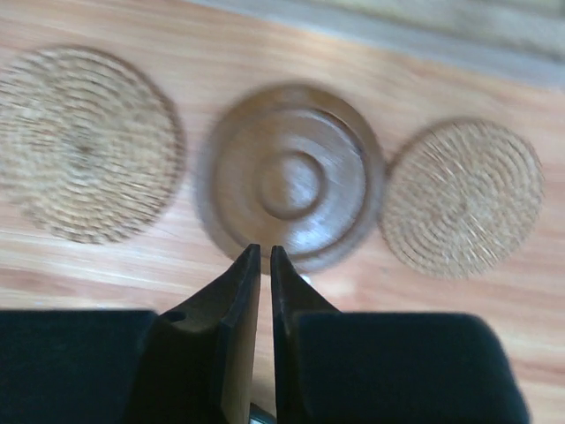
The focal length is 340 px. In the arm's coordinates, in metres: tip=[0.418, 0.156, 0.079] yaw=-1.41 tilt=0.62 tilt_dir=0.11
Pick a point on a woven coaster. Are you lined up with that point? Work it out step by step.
Woven coaster: at (93, 158)
Where the gripper would land, going straight down: (265, 221)
Offset right in the picture ≈ -0.096 m
Offset up in the picture ≈ 0.036 m
Picture right, in the arm's axes = (cos(yaw), sin(yaw)) = (cos(-1.41), sin(-1.41)) = (0.160, -0.987)
Picture up, in the arm's axes = (-sin(yaw), cos(yaw)) = (0.987, 0.160)
Move = offset right × picture right + offset up × picture up = -0.096 × (0.160, -0.987) + 0.036 × (0.987, 0.160) = (0.020, 0.101) m
Target = tip + move = (0.418, 0.156) + (0.020, 0.101) = (0.438, 0.257) m
Distance to move = √(0.020² + 0.101²) = 0.103 m
Lined up (within 0.02 m)? 0.103 ≥ 0.02, so no
